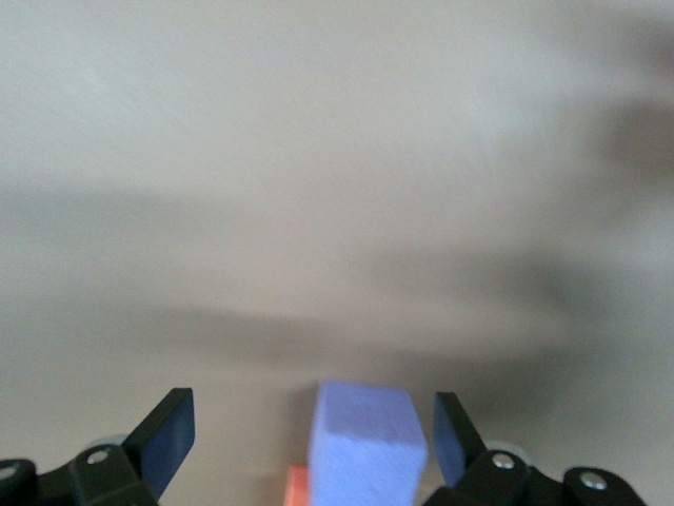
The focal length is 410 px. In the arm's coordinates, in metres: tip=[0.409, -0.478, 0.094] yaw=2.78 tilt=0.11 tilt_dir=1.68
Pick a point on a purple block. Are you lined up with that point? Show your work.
Purple block: at (363, 448)
Going straight down, the gripper lands at: (316, 327)
Offset right in the picture ≈ 0.023 m
Offset up in the picture ≈ -0.045 m
Picture right, in the arm's axes = (cos(yaw), sin(yaw)) = (cos(2.78), sin(2.78)) = (-0.935, 0.354)
Picture up, in the arm's axes = (-sin(yaw), cos(yaw)) = (-0.354, -0.935)
Move = offset right × picture right + offset up × picture up = 0.023 × (-0.935, 0.354) + (-0.045) × (-0.354, -0.935) = (-0.006, 0.050) m
Target = tip + move = (0.409, -0.478) + (-0.006, 0.050) = (0.403, -0.428) m
Distance to move = √((-0.006)² + 0.050²) = 0.050 m
Lined up (within 0.02 m)? 0.050 ≥ 0.02, so no
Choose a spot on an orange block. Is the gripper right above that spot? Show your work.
Orange block: at (297, 488)
Going straight down, the gripper lands at: (316, 327)
Offset right in the picture ≈ -0.017 m
Offset up in the picture ≈ -0.114 m
Picture right, in the arm's axes = (cos(yaw), sin(yaw)) = (cos(2.78), sin(2.78)) = (-0.935, 0.354)
Picture up, in the arm's axes = (-sin(yaw), cos(yaw)) = (-0.354, -0.935)
Move = offset right × picture right + offset up × picture up = -0.017 × (-0.935, 0.354) + (-0.114) × (-0.354, -0.935) = (0.056, 0.101) m
Target = tip + move = (0.409, -0.478) + (0.056, 0.101) = (0.465, -0.377) m
Distance to move = √(0.056² + 0.101²) = 0.115 m
Lined up (within 0.02 m)? 0.115 ≥ 0.02, so no
